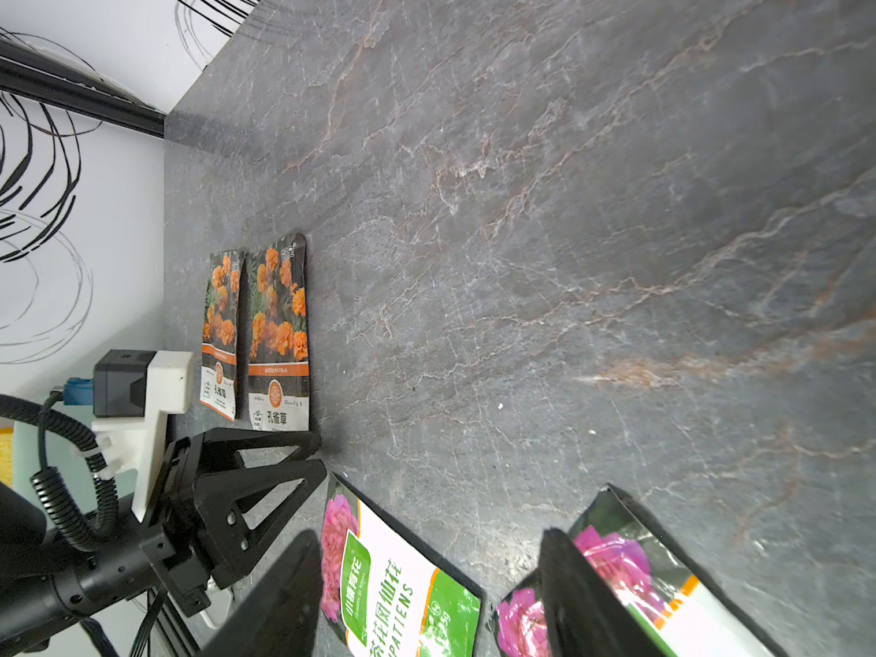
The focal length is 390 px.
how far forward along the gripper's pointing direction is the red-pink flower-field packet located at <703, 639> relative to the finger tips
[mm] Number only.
17
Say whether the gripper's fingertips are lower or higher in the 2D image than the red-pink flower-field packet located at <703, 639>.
higher
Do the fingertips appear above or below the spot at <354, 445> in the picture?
below
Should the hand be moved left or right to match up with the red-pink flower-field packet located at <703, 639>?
right
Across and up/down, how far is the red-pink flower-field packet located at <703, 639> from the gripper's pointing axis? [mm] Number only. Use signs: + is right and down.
[98, 70]
